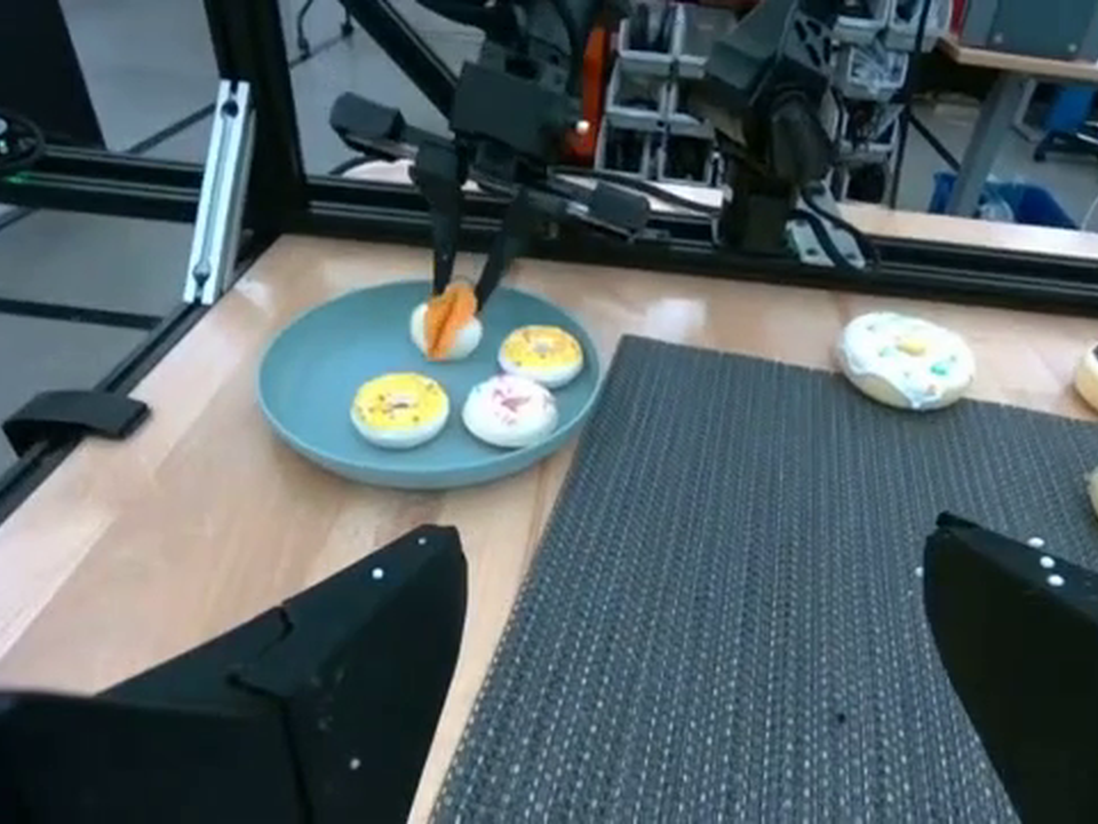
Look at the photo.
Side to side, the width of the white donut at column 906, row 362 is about 0.079 m.
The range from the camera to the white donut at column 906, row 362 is 0.440 m.
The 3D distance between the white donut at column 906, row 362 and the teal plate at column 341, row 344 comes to 0.333 m.
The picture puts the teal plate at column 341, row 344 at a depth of 0.433 m.
